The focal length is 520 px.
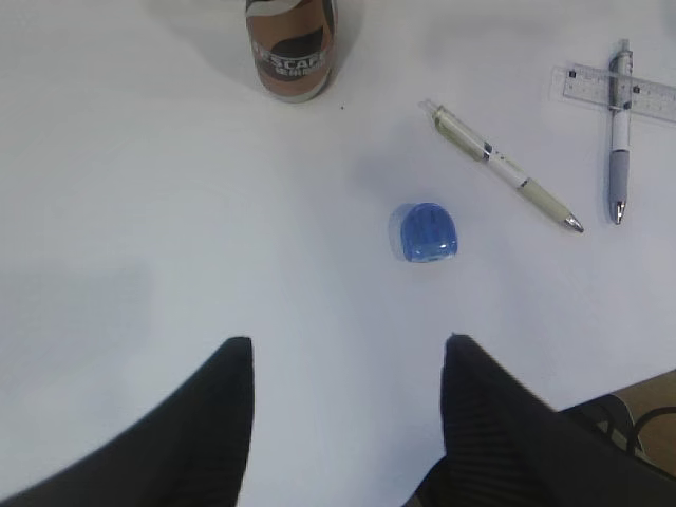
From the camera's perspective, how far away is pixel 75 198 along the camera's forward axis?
0.367 m

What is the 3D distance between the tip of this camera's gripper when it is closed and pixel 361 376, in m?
0.241

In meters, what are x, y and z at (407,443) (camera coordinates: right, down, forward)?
(0.045, 0.137, 0.347)

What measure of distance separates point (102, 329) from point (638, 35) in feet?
1.494

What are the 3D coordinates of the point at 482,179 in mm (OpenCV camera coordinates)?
(105, -43, 383)

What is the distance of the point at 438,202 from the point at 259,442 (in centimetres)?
20.6

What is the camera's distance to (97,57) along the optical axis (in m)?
0.388

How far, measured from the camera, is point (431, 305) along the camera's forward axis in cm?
36.4

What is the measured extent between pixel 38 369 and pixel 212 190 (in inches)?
6.42

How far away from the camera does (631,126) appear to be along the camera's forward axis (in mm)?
396

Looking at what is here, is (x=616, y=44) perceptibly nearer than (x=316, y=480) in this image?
No

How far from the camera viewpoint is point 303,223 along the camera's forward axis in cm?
37.1

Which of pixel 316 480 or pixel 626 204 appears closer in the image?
pixel 316 480

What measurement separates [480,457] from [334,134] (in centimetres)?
31.4

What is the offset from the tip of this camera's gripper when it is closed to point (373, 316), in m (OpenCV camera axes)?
(0.022, 0.024, 0.240)

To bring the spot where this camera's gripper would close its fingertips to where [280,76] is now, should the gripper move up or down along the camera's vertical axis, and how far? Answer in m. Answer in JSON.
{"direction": "up", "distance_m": 0.138}

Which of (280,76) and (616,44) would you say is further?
(616,44)

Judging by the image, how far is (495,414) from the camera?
0.086m

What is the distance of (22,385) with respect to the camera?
0.341 metres

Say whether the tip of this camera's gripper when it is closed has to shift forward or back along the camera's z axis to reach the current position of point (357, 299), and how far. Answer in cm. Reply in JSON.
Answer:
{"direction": "forward", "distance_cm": 24.2}

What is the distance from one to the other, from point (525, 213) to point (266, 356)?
21.1 centimetres

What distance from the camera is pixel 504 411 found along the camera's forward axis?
0.085 meters

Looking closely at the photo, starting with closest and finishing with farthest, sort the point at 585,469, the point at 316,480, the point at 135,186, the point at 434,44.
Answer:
the point at 585,469 → the point at 316,480 → the point at 135,186 → the point at 434,44

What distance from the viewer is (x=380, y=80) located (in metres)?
0.395

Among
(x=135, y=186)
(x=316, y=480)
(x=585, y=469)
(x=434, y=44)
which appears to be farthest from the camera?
(x=434, y=44)

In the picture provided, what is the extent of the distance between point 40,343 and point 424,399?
0.258m

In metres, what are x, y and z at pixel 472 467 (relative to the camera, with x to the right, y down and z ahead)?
(0.025, 0.044, 0.099)
